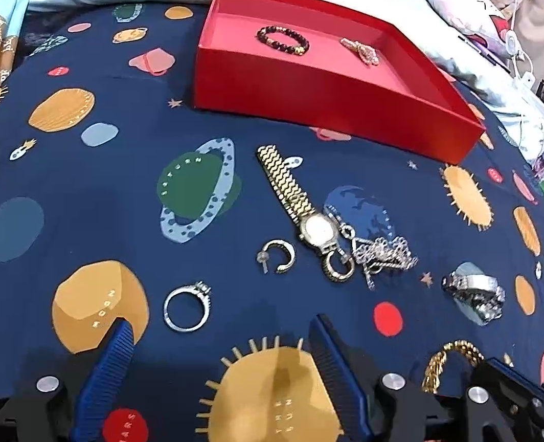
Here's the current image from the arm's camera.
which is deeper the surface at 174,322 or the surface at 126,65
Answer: The surface at 126,65.
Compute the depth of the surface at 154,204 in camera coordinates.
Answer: 15.9 centimetres.
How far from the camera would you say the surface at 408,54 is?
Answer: 33.0 centimetres.
